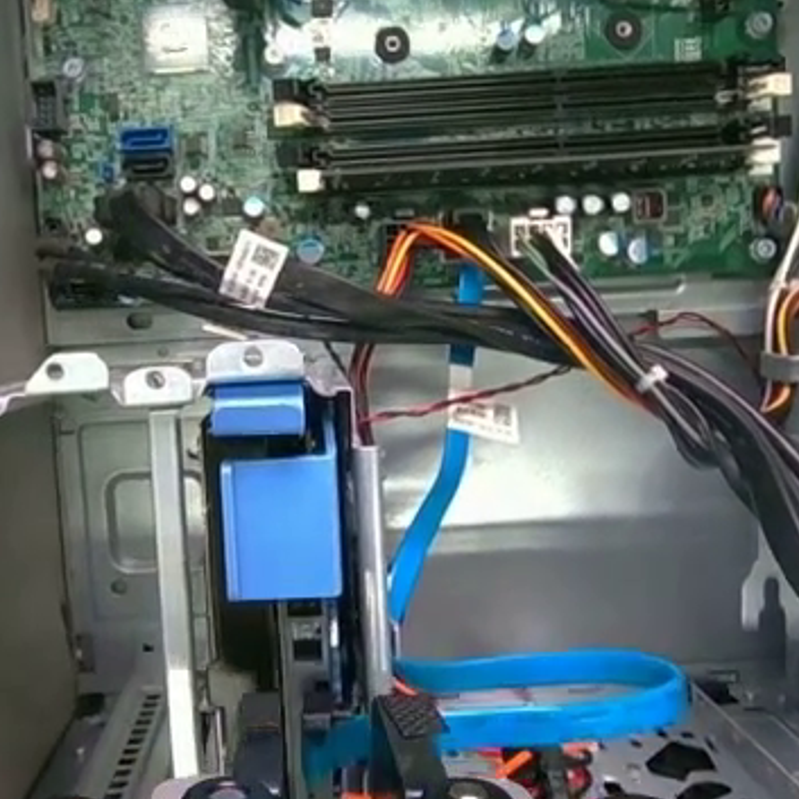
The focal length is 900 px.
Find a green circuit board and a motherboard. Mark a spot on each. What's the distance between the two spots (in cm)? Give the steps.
Green circuit board: at (139, 41), depth ≈ 29.7 cm
Motherboard: at (331, 39), depth ≈ 29.5 cm
Gap in the image plane ≈ 6.4 cm
Depth gap = 29.7 − 29.5 = 0.2 cm
Distance = √(gap in the image plane² + depth gap²) = √(6.4² + 0.2²) = 6.4 cm
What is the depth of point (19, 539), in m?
0.266
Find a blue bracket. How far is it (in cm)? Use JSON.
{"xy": [281, 503], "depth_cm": 16.5}
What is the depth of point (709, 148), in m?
0.279
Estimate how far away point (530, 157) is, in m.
0.287
